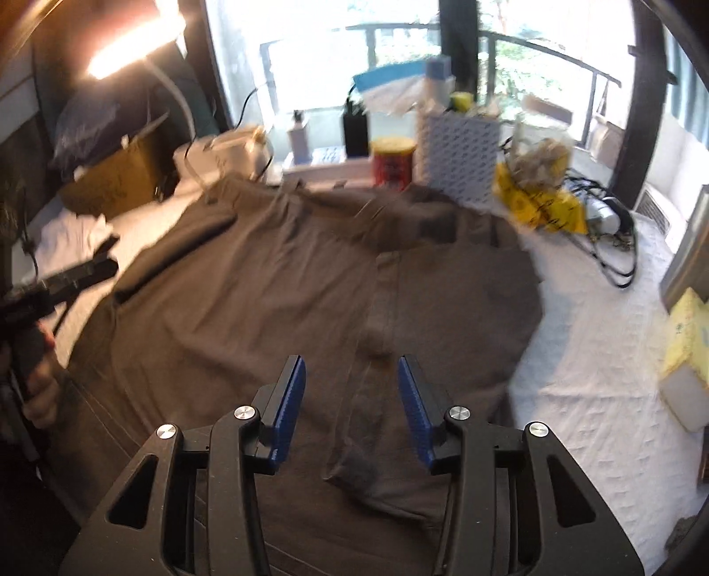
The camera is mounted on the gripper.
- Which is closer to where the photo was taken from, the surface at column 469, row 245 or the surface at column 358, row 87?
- The surface at column 469, row 245.
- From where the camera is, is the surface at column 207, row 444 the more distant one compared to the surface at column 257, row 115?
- No.
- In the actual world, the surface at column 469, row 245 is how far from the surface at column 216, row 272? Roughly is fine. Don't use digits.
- Twenty-six centimetres.
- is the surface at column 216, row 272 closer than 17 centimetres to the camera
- No.
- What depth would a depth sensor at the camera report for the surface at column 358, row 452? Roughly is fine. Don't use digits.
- Fifteen centimetres.
